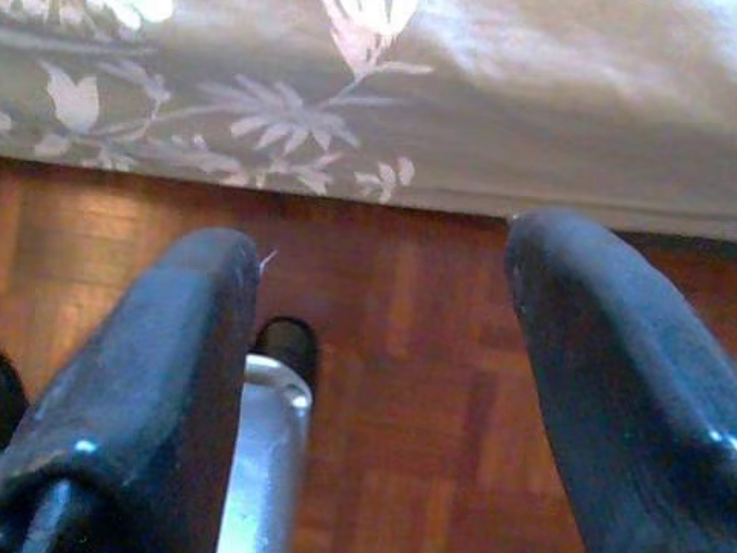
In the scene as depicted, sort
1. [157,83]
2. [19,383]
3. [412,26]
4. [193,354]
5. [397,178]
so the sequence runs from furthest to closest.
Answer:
[19,383] → [397,178] → [157,83] → [412,26] → [193,354]

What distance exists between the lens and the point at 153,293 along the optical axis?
70 millimetres

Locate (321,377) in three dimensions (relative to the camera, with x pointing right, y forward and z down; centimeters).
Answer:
(-5.4, 69.7, 11.5)

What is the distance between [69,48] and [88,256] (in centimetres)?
37.6

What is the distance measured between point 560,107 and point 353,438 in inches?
18.76

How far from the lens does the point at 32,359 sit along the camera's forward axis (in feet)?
2.267

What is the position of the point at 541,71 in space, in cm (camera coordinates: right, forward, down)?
(8.8, 31.4, -10.4)

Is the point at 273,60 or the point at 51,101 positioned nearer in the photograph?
the point at 273,60

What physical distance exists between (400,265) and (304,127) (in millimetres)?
312

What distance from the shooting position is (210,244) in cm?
8.4

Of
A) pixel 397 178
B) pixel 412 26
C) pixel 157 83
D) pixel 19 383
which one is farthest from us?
pixel 19 383

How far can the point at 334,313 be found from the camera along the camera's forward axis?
69.0 cm

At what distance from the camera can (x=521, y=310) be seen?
0.097 metres

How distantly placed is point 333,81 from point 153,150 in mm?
176

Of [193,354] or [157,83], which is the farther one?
[157,83]

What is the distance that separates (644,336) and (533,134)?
0.315m

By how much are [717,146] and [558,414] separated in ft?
1.032

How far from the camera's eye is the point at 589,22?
0.953ft

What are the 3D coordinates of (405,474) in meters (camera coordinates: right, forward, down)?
(0.042, 0.701, 0.227)

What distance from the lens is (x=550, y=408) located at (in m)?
0.084

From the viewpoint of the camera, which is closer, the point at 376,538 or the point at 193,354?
the point at 193,354

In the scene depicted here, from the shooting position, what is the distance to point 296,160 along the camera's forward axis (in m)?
0.443

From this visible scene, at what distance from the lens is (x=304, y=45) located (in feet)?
1.050
